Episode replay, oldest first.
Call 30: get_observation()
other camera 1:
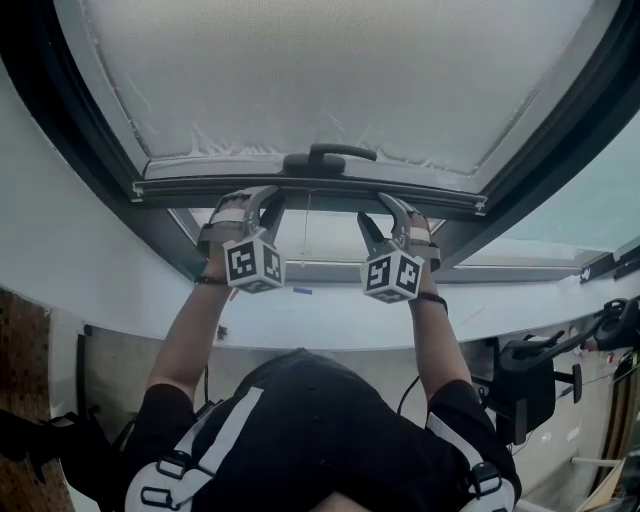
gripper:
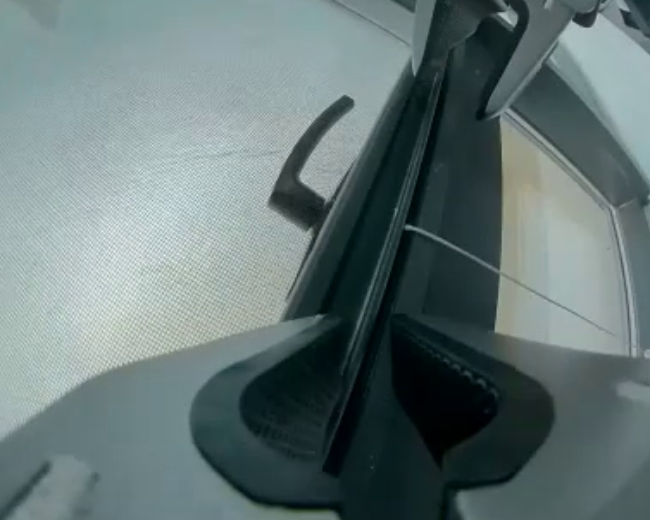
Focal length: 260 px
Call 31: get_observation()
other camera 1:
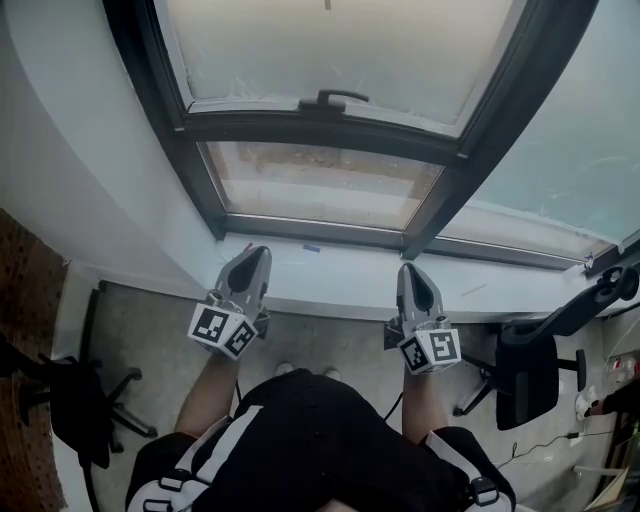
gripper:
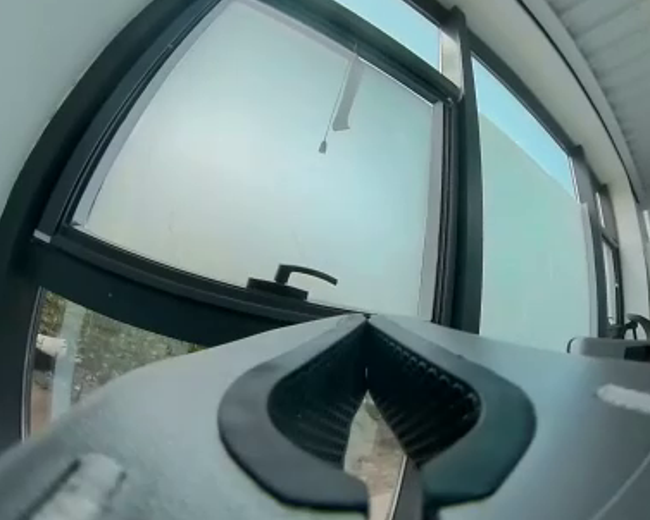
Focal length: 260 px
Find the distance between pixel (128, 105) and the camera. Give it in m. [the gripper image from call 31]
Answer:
around 0.351 m
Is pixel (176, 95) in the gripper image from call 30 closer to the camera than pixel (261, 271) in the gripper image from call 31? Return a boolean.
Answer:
true
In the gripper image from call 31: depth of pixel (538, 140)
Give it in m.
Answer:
around 1.206 m
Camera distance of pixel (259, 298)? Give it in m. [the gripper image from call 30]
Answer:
around 0.179 m
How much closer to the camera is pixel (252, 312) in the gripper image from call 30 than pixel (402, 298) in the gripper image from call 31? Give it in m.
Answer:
0.470 m
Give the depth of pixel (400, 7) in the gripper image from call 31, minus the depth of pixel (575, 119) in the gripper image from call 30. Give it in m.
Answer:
0.447 m
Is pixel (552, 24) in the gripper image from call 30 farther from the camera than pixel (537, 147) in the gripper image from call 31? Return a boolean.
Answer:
false
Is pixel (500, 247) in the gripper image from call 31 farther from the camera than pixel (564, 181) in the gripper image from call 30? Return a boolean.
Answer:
true
